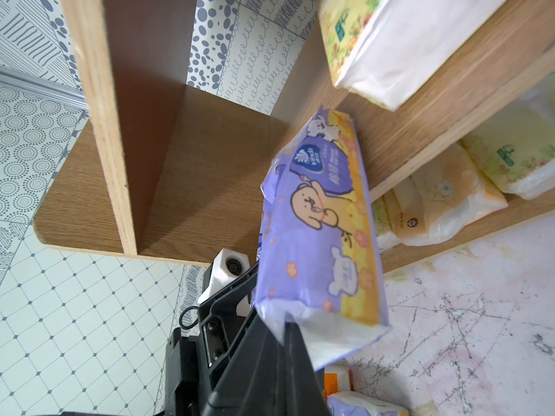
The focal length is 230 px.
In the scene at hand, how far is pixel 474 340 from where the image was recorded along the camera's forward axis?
0.742ft

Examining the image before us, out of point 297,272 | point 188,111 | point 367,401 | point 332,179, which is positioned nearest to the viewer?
point 297,272

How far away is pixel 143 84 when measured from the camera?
0.129 m

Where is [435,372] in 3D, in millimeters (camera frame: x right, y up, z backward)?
(172, -167, -254)

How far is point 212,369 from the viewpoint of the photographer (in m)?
0.129

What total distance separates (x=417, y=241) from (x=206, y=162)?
0.267 meters

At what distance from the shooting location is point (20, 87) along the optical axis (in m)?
0.584

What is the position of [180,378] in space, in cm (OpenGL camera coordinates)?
(-5.8, -9.5, -14.2)

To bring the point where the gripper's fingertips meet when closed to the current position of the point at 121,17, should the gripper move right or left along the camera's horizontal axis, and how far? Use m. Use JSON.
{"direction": "left", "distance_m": 0.058}

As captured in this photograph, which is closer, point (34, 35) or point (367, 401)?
point (367, 401)

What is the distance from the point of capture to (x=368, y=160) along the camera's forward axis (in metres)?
0.157

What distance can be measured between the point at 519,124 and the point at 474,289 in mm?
151

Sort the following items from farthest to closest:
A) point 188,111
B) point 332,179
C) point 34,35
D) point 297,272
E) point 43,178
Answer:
point 43,178
point 34,35
point 188,111
point 332,179
point 297,272

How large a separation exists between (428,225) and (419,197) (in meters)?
0.033

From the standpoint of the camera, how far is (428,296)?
273 mm

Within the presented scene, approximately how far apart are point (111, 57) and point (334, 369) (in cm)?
43.0

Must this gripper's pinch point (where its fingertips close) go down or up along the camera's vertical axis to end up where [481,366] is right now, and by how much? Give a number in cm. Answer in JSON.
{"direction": "down", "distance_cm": 9.0}

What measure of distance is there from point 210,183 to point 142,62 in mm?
190

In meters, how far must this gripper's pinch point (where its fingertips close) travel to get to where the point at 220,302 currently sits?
0.082

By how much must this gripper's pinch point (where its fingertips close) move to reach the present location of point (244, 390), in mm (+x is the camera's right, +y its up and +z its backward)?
(-18, -33, -18)

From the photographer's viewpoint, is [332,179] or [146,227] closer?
[332,179]

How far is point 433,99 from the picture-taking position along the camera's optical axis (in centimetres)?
12.0

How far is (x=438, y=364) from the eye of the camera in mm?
251

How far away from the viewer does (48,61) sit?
548 mm

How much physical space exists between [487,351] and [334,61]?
274 mm

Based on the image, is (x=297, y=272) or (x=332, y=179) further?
(x=332, y=179)

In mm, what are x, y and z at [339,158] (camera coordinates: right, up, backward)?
(34, 26, -127)
